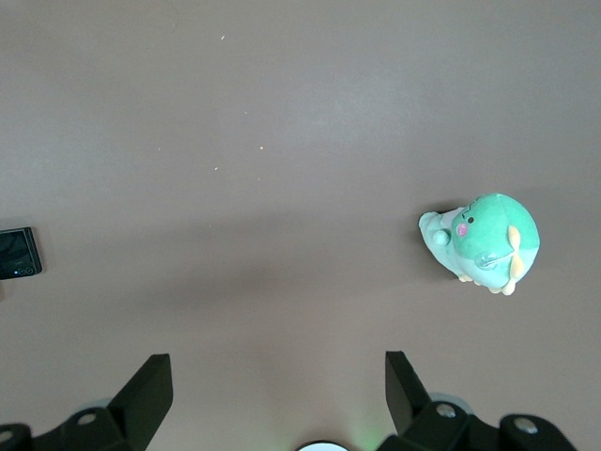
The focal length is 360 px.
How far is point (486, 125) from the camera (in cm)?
58.9
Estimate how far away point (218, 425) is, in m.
0.693
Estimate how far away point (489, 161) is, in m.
0.599
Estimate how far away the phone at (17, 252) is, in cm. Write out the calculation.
Actual span: about 8.5 cm
Edges: (14, 229), (21, 277)
Apparent span = sqrt((21 - 14)^2 + (277 - 229)^2) = 49 px
Distance = focal length * actual span / apparent span = 360 * 8.5 / 49 = 62.4 cm
